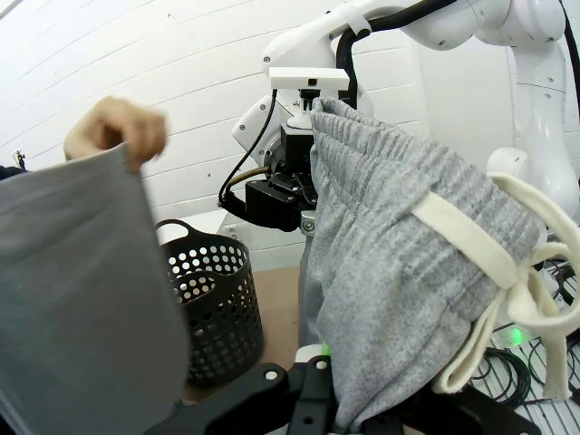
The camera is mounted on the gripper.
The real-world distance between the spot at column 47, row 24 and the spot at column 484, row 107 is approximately 255 cm.
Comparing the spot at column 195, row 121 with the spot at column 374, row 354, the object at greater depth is the spot at column 195, row 121.
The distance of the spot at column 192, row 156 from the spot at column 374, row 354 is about 167 cm.
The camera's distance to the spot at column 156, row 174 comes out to 166 cm.
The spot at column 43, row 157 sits 166 cm from the camera.
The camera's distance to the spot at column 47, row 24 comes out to 131 cm.
